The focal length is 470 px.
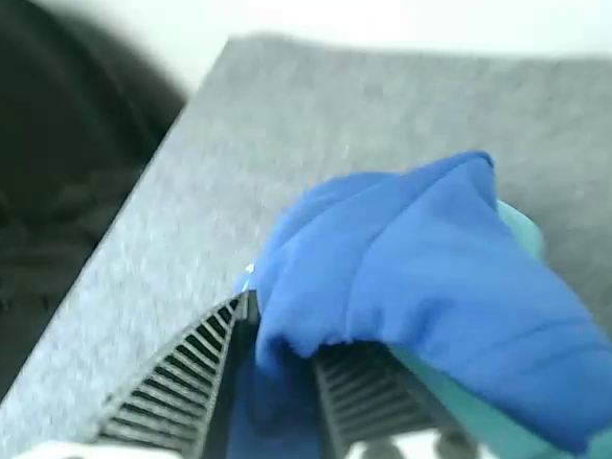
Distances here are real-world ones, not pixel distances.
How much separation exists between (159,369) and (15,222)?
860 mm

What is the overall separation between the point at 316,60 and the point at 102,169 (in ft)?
1.160

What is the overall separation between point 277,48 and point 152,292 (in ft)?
0.973

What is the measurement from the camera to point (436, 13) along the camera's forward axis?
1.383ft

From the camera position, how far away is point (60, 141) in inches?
25.58

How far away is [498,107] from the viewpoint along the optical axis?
15.99 inches

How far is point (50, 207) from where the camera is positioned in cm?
75.4

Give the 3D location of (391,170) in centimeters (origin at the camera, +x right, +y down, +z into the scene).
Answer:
(7.4, -5.0, 40.6)

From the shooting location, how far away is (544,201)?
0.354 metres

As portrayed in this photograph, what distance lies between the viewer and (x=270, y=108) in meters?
0.484

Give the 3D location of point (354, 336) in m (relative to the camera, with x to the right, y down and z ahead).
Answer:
(0.011, 0.024, 0.108)

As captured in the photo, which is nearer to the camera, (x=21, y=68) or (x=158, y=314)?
(x=158, y=314)

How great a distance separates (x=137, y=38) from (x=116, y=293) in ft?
1.182

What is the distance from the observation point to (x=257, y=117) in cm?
48.3

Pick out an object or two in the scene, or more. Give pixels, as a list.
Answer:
- blue shirt [414,277]
- teal shirt [514,226]

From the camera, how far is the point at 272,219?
41.7 cm

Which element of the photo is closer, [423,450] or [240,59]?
[423,450]

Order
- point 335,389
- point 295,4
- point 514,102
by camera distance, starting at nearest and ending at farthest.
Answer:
point 335,389, point 514,102, point 295,4
